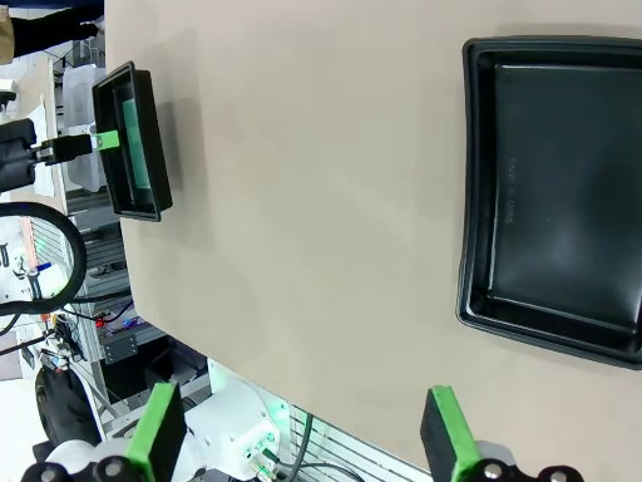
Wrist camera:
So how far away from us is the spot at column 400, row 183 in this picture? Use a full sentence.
The spot at column 400, row 183 sits 35 cm from the camera.
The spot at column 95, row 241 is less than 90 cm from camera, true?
nope
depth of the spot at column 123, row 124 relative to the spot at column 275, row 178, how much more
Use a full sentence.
How much farther the spot at column 123, row 124 is than the spot at column 275, row 178 from the camera: 12 cm.
